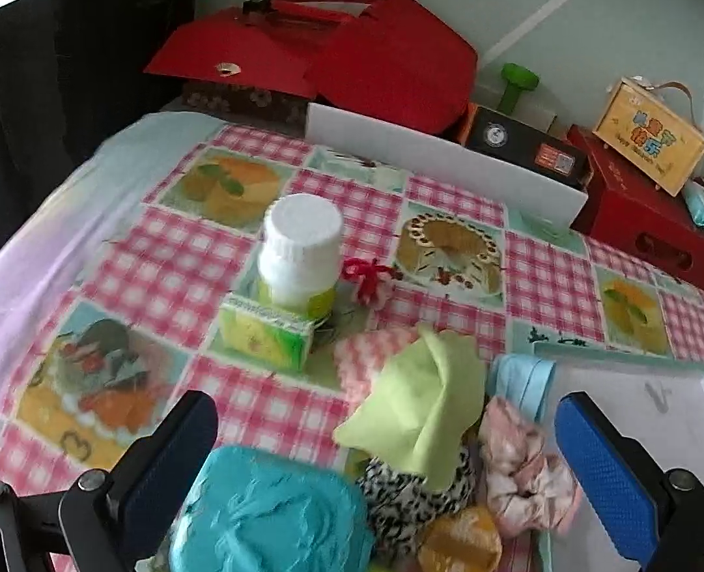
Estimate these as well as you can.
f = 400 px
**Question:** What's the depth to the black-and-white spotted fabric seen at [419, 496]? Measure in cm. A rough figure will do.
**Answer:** 19 cm

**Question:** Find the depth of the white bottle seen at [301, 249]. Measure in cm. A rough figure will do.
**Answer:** 24 cm

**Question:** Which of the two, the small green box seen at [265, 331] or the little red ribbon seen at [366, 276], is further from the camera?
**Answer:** the little red ribbon

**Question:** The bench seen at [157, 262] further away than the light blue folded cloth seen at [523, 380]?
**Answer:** yes

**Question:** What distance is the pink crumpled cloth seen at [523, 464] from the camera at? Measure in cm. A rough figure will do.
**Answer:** 21 cm

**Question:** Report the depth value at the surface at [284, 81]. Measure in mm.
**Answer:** 507 mm

